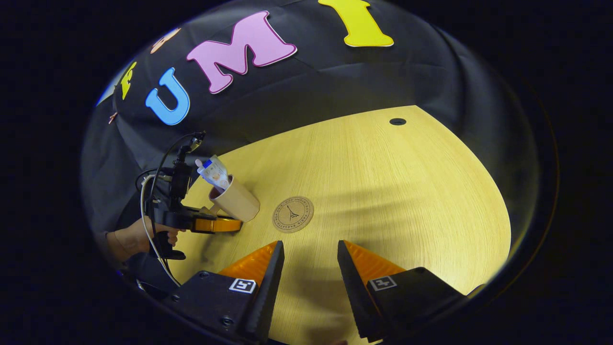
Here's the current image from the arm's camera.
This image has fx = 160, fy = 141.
(1) the depth at the coaster at pixel (293, 213)?
Solution: 30.6 cm.
(2) How far away does the light wooden table at pixel (407, 191) sit from the point where this was shot?
Solution: 23.3 cm.
(3) What's the z-distance of the point at (391, 153) from the camera?
Solution: 31.8 cm.
